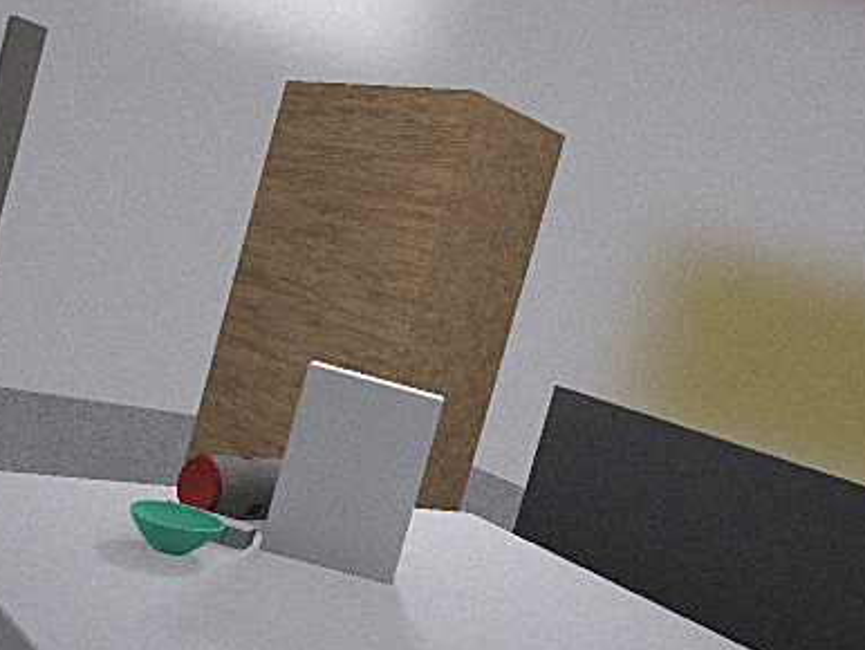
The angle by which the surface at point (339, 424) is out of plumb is 0°.
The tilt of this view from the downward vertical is 89°.
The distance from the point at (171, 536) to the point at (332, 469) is 174 mm.
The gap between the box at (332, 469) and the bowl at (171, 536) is 60 mm.
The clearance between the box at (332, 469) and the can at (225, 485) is 36 mm.
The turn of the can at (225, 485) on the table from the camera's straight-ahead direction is 38°.
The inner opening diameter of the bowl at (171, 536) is 80 mm.
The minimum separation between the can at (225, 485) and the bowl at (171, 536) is 60 mm.
